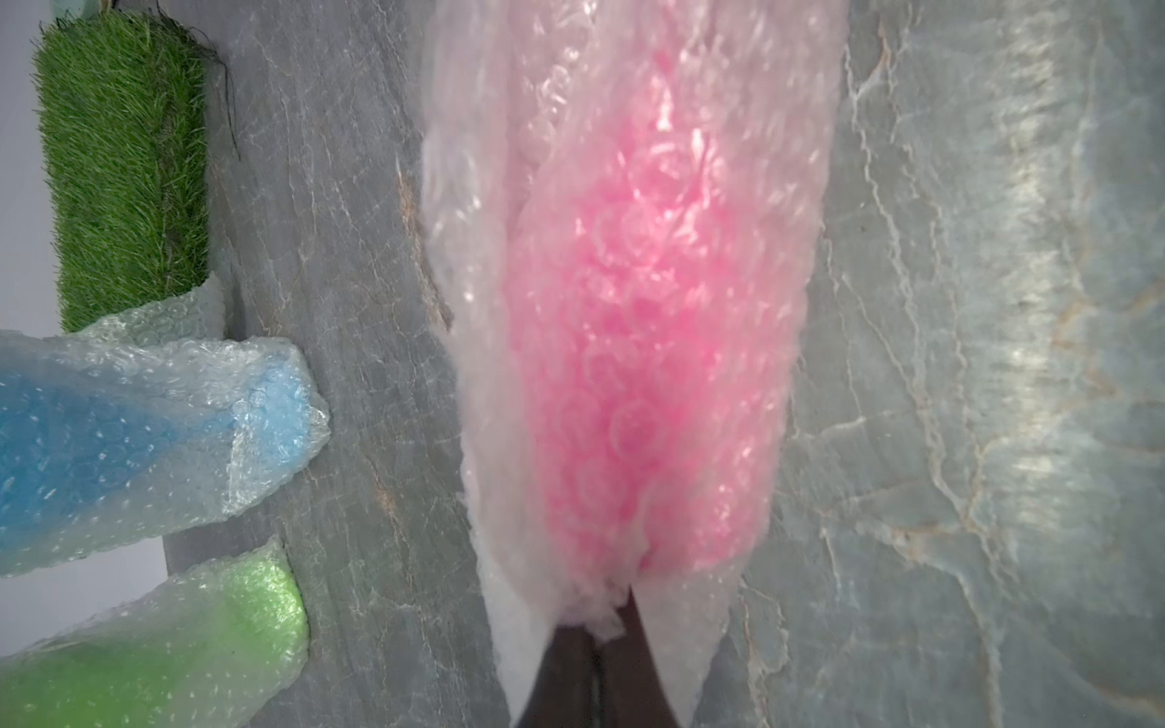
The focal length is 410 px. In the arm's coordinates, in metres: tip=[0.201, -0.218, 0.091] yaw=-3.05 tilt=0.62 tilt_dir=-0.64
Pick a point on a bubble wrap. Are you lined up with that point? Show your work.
Bubble wrap: pixel (184, 660)
Where the gripper would land if lowered vertically: (680, 478)
Offset right in the image ≈ -0.276 m
Offset up in the image ≈ -0.125 m
Image right, in the arm's axes = (cos(yaw), sin(yaw)) = (cos(-3.05), sin(-3.05)) = (-0.996, -0.091)
Image up, in the arm's axes = (-sin(yaw), cos(yaw)) = (0.091, -0.996)
Move = offset right × image right + offset up × image up = -0.276 × (-0.996, -0.091) + (-0.125) × (0.091, -0.996) = (0.264, 0.150) m
Goal = tip + move = (0.201, -0.218) + (0.264, 0.150) = (0.465, -0.068) m
Length of the move = √(0.264² + 0.150²) = 0.304 m
Lined up (within 0.02 m)? 0.304 ≥ 0.02, so no
